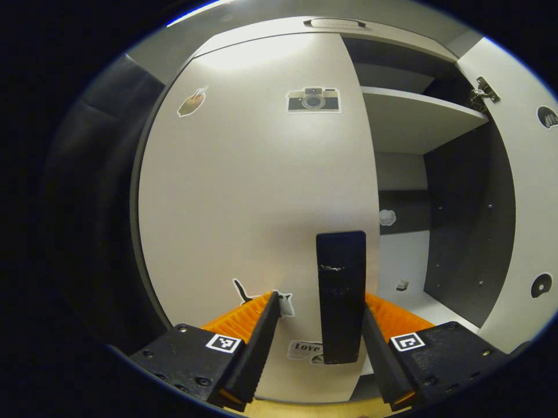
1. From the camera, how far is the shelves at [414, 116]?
0.175 m
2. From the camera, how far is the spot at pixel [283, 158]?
0.136 m
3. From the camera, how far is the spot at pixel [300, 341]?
0.134 m
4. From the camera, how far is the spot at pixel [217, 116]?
0.151 m
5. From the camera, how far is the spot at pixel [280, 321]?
0.138 m
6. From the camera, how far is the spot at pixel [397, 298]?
0.367 m
